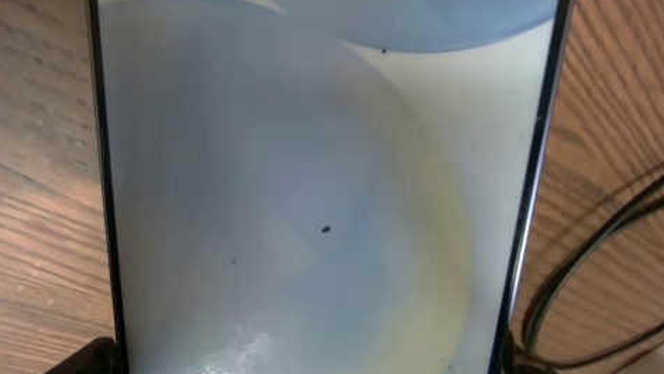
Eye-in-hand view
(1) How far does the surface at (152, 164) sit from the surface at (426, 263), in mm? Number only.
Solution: 52
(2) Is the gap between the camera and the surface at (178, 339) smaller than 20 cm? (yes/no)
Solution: yes
